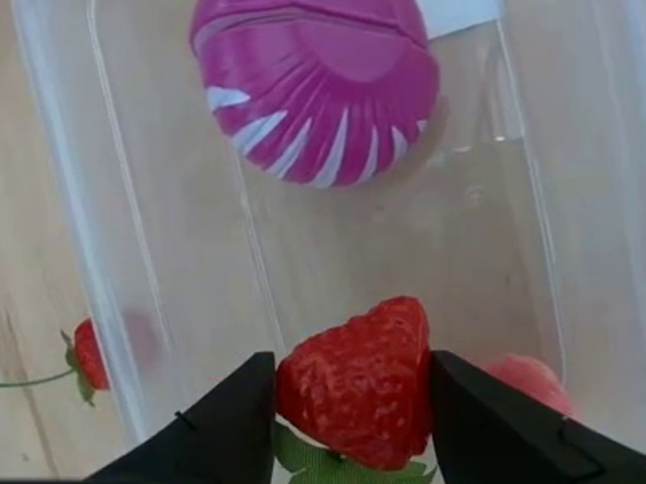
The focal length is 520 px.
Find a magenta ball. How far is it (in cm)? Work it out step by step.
Location: (312, 84)
Endpoints: (206, 90), (437, 90)
Apparent size = 437 - 206 = 231 px
True size ≈ 5.0 cm
Distance = focal length × true size / apparent size = 520 × 5.0 / 231 = 11.3 cm
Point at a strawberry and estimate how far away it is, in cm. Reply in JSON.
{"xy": [357, 383], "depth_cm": 9.2}
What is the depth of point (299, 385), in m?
0.095
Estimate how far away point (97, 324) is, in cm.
18.0
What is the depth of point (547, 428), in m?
0.070
